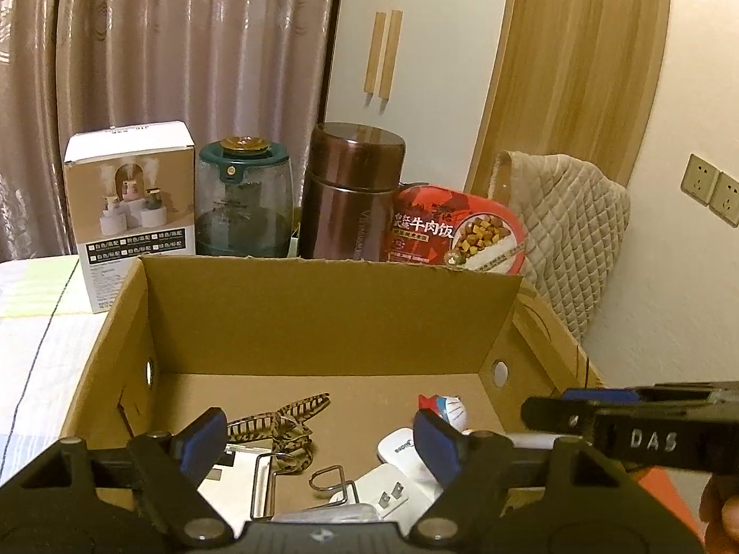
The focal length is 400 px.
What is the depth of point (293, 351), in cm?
35.1
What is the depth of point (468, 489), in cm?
7.2
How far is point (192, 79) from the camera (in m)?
1.021
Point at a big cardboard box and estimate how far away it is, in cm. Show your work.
Position in the image: (245, 337)
Endpoints: (329, 464), (338, 261)
Size in pixels = sqrt((338 - 329)^2 + (464 - 261)^2) = 203 px
Real size: about 16.4 cm
Distance from the camera = focal length * real size / size in pixels = 400 * 16.4 / 203 = 32.3 cm
